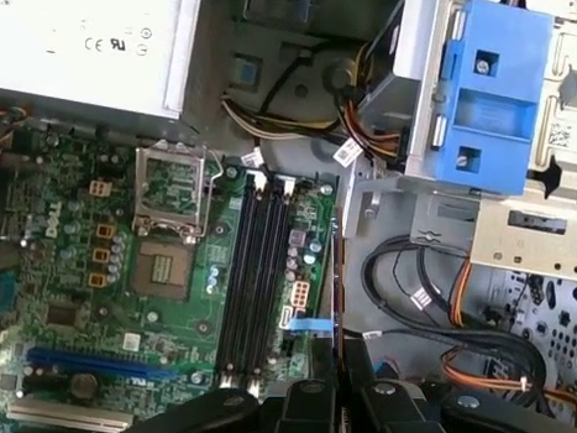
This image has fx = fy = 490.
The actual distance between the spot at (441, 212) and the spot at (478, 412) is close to 0.237 m.
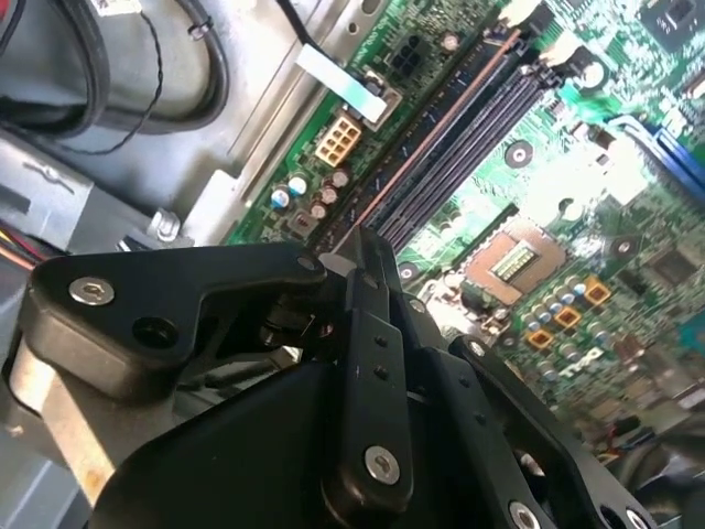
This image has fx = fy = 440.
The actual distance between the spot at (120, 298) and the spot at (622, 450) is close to 0.247 m.
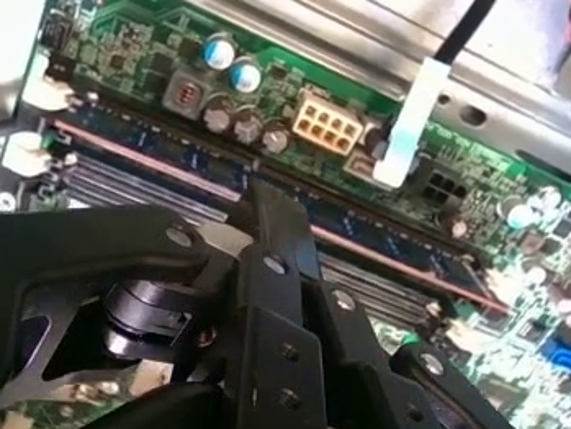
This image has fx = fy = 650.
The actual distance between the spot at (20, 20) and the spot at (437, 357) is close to 0.151 m.
